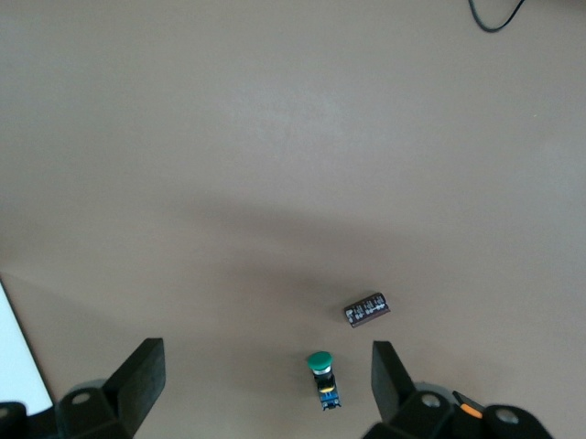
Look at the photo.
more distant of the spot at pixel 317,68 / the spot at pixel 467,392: the spot at pixel 467,392
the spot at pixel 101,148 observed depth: 50.3 centimeters
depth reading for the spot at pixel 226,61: 48.3 centimeters
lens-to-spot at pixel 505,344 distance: 54.5 centimeters
